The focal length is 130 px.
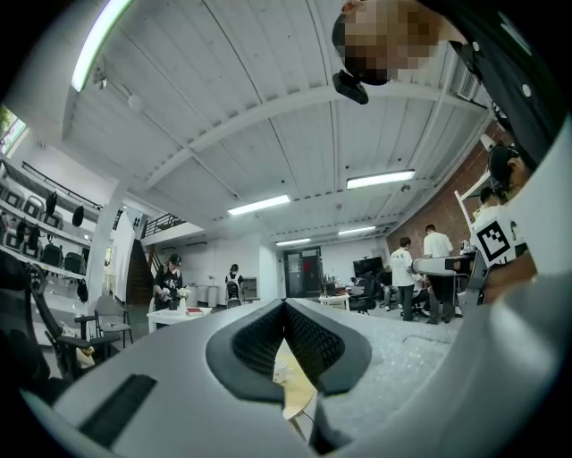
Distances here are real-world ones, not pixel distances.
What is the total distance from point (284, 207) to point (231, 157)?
6.053 ft

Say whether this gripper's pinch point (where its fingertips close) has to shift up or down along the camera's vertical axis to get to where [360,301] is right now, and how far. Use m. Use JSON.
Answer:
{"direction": "down", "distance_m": 1.657}

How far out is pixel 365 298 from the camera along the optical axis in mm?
2672

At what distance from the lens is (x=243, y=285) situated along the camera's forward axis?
3.857 m

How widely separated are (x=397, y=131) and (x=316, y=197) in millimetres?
2009

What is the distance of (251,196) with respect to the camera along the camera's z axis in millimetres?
2889

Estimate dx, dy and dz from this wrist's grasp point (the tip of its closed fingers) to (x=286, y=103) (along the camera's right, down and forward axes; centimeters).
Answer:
(-0.8, -138.5, 101.0)

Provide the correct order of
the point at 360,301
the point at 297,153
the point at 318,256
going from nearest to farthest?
the point at 297,153 → the point at 360,301 → the point at 318,256

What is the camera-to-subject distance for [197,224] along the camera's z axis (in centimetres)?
340.2

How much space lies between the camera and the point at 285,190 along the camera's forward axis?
2771 mm

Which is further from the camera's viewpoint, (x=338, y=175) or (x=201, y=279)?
(x=201, y=279)

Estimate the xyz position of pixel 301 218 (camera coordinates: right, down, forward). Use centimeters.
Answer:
(47.0, -32.7, 414.1)

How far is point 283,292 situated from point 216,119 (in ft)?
22.038

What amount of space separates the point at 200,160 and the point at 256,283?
365.8 cm

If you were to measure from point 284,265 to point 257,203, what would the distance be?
16.150 feet

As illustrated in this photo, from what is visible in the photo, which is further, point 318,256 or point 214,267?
point 318,256

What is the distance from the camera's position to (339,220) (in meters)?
4.412

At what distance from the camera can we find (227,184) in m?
2.431

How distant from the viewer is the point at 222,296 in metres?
4.237

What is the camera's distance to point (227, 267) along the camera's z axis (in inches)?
178.40

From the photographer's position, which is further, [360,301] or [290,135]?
[360,301]

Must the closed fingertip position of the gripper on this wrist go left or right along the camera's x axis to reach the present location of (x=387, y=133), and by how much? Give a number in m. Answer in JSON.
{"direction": "right", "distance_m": 1.496}

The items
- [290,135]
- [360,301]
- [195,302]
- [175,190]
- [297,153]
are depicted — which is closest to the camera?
[290,135]

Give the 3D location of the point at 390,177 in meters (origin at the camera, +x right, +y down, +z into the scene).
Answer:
(1.748, -0.874, 1.870)

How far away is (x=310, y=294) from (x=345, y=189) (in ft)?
16.873

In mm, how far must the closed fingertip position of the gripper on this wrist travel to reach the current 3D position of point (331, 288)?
3099

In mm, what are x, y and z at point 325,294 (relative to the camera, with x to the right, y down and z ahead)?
(907, 1513, 2876)
